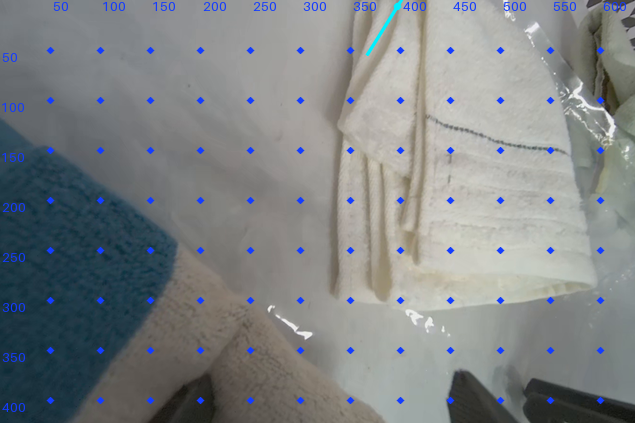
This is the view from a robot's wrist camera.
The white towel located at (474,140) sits 14.6 cm from the gripper's fingertips.
